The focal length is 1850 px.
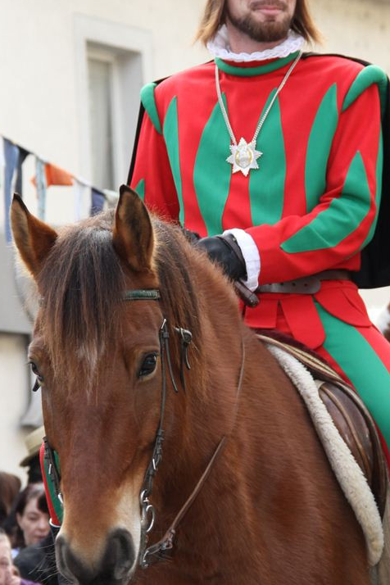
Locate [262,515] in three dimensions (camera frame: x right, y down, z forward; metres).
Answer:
(0.18, 0.59, 4.88)

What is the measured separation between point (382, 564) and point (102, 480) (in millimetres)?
1285

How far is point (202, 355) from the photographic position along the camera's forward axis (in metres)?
4.74

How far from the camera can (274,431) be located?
5.00 m

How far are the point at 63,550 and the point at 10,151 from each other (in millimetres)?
8036

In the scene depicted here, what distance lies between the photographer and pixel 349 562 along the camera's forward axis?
16.7 ft

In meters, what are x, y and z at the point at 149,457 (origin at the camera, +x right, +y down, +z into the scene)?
(-0.11, 0.39, 4.43)

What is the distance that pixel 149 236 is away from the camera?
452 cm

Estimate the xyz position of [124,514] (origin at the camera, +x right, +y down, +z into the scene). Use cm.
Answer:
(-16, 51, 424)

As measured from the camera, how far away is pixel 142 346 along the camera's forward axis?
4423 mm

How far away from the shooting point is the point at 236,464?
482 centimetres

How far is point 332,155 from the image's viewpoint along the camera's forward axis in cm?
559

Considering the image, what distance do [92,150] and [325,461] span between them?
1254 centimetres

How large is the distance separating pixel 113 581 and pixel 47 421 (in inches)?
18.3

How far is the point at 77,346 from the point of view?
4.35m

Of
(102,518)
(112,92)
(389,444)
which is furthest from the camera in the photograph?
(112,92)

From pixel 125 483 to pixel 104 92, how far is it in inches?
542

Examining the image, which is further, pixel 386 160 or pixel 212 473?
pixel 386 160

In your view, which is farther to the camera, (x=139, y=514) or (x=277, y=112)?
(x=277, y=112)

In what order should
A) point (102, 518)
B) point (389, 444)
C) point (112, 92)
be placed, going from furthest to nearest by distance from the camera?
point (112, 92), point (389, 444), point (102, 518)

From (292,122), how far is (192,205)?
1.32 feet

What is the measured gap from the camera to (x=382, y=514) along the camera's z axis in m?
5.26

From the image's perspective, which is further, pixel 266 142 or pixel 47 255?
pixel 266 142
